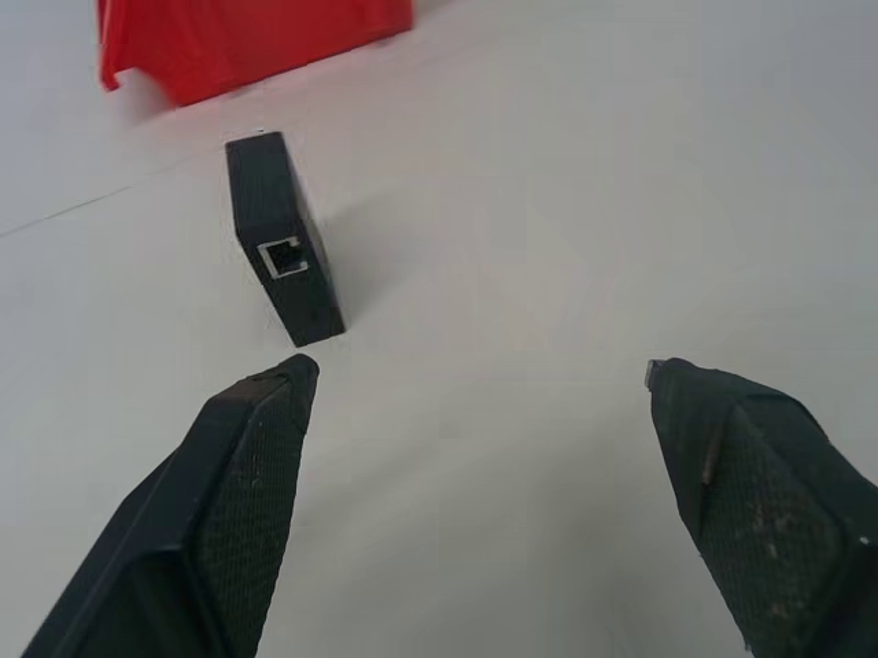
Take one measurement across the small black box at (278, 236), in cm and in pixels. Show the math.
Real size ≈ 7.0 cm
Endpoints: (242, 140), (317, 341)
Size in pixels = √((317 - 242)² + (341 - 140)²) = 215 px
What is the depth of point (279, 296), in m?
0.172
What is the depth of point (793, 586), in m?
0.061
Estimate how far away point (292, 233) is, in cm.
15.7
